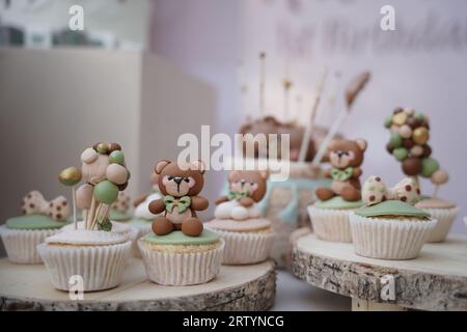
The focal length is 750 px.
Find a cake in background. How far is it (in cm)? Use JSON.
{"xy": [300, 159], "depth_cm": 81.9}
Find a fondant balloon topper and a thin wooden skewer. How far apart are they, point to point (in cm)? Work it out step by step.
Fondant balloon topper: at (413, 145), depth: about 72.8 cm
Thin wooden skewer: at (312, 116), depth: about 79.7 cm
Difference across the image: about 9.7 cm
Depth difference = 79.7 - 72.8 = 6.9 cm
Straight-line distance = sqrt(difference across the image^2 + depth difference^2) = sqrt(9.7^2 + 6.9^2) = 11.9 cm
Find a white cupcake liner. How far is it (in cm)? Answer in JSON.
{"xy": [85, 265], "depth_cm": 58.2}
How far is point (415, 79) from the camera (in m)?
1.00
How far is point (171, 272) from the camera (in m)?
0.60
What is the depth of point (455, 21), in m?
0.94
